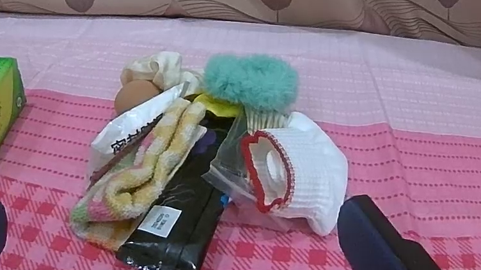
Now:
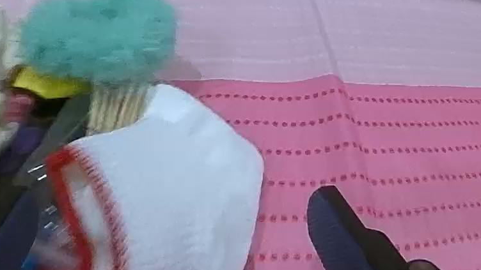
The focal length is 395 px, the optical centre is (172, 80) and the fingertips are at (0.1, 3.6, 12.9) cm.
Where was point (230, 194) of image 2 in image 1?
[335, 170]
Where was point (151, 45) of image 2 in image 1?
[288, 90]
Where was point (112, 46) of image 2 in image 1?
[268, 87]
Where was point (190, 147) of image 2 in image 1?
[315, 144]
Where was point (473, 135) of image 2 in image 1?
[475, 165]
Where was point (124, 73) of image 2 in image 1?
[272, 104]
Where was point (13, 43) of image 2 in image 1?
[190, 80]
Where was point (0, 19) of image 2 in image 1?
[179, 63]
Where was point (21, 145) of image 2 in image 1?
[207, 140]
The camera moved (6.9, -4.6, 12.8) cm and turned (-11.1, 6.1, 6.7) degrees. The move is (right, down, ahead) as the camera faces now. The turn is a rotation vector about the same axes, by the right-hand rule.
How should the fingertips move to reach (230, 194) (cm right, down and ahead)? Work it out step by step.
Same point in image 1: (335, 170)
Lens distortion: large, but it mostly cancels out here
With the camera's turn undone = (335, 170) rotated by (11.1, -6.1, -6.7) degrees = (289, 74)
Shift in y = 74 - 194 = -120 px
Pixels from centre = 74 - 80 = -6 px
Depth = (focal length · move down - pixels from centre · move ahead) / shift = (395 · (-4.6) - (-6) · 12.8) / (-120) = (-1817 - (-76.8)) / (-120) = -1740.2 / (-120) = 14.5 cm
Right of the camera = (x - centre x) · depth / focal length = (230 - 172) · 14.5 / 395 = 2.1 cm
Down from the camera = (y - centre y) · depth / focal length = (194 - 80) · 14.5 / 395 = 4.2 cm
Offset = (right, down, depth) - fingertips = (2.1, 4.2, 14.5) - (0.1, 3.6, 12.9) = (2.0, 0.6, 1.6) cm
Between the fingers? maybe
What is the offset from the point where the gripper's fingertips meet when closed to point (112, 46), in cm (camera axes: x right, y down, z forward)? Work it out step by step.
Same point in image 1: (268, 87)
Lens distortion: small
With the camera's turn undone = (268, 87) rotated by (11.1, -6.1, -6.7) degrees = (221, 2)
Shift in x = 221 - 112 = 109 px
Pixels from centre = 221 - 172 = 49 px
Depth = (focal length · move right - pixels from centre · move ahead) / shift = (395 · 6.9 - 49 · 12.8) / 109 = (2725.5 - 627.2) / 109 = 2098.3 / 109 = 19.3 cm
Right of the camera = (x - centre x) · depth / focal length = (112 - 172) · 19.3 / 395 = -2.9 cm
Down from the camera = (y - centre y) · depth / focal length = (46 - 80) · 19.3 / 395 = -1.7 cm
Offset = (right, down, depth) - fingertips = (-2.9, -1.7, 19.3) - (0.1, 3.6, 12.9) = (-3.0, -5.3, 6.4) cm
Between the fingers? no
